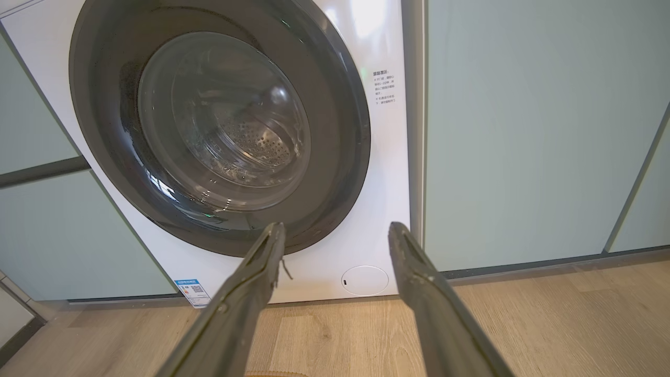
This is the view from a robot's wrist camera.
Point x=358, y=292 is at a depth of 0.645 m.
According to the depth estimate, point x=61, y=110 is 0.441 m from the camera.
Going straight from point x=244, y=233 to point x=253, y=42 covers 0.348 m.
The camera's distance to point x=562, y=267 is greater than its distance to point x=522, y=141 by 0.193 m.
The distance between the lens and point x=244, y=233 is 0.524 m.
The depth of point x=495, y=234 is 0.559 m.
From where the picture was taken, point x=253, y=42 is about 0.374 m away.
